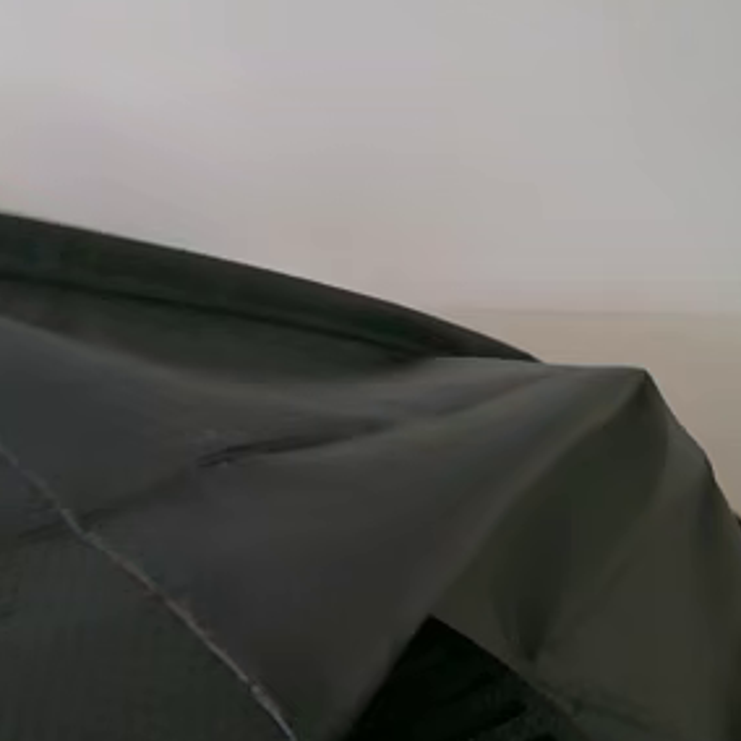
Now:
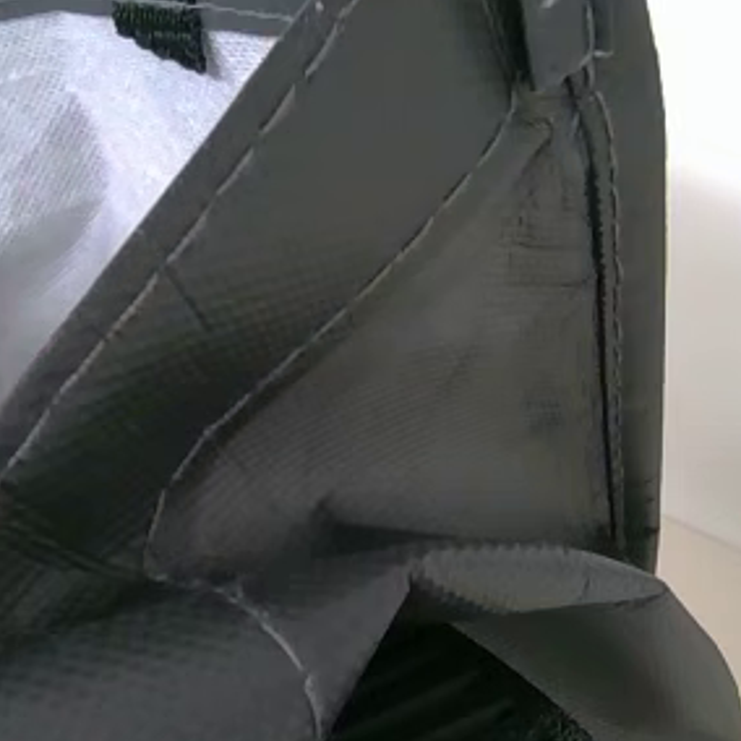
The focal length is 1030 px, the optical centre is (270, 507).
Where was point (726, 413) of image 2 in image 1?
out of view
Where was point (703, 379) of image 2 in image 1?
out of view
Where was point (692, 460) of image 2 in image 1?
out of view
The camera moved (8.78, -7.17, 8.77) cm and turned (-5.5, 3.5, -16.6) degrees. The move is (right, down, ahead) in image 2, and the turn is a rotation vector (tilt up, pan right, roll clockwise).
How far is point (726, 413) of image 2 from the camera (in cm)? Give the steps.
Same point in image 1: out of view, so can't triangulate
Depth by eye: about 37.1 cm
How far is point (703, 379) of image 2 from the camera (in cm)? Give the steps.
Same point in image 1: out of view, so can't triangulate
Depth by eye: about 36.7 cm
